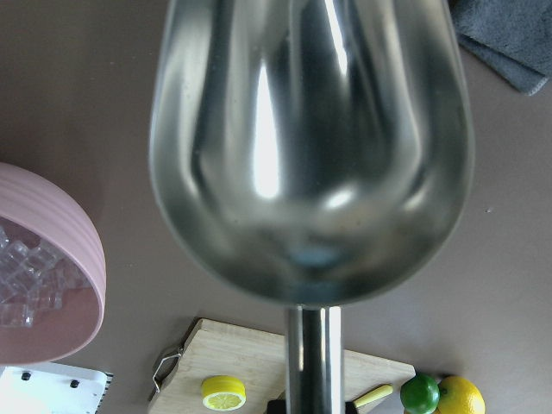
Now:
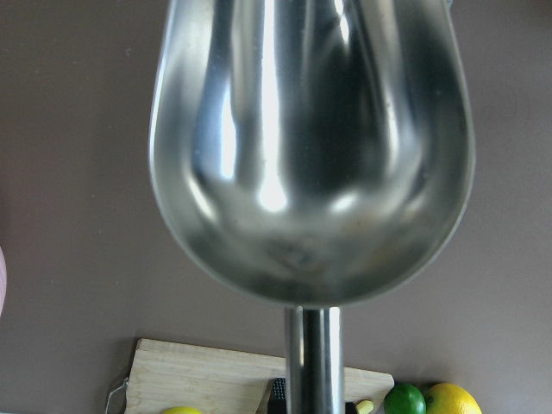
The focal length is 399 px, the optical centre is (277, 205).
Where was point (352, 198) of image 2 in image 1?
moved
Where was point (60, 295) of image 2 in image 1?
[136, 277]
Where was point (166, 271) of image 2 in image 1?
hidden
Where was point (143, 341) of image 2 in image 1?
[204, 321]
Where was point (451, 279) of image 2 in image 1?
[491, 298]
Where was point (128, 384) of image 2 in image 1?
[182, 354]
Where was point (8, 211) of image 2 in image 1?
[103, 203]
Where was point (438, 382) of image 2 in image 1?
[452, 375]
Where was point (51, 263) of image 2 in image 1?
[134, 250]
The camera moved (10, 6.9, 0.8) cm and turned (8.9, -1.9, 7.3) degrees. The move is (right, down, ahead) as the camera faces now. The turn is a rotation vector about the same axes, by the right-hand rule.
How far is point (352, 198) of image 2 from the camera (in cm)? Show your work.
Same point in image 1: it moved, so can't triangulate
Estimated depth ≈ 11.8 cm
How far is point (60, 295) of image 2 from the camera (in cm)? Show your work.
Same point in image 1: (136, 277)
Lens distortion: small
With the camera's turn undone = (136, 277) rotated by (-8.9, 1.9, -7.3) degrees = (159, 360)
Shift in x = 159 - 60 = 99 px
Pixels from centre = 159 - 277 = -118 px
Depth = (focal length · move right - pixels from centre · move ahead) / shift = (399 · 10 - (-118) · 0.8) / 99 = (3990 - (-94.4)) / 99 = 4084.4 / 99 = 41.3 cm
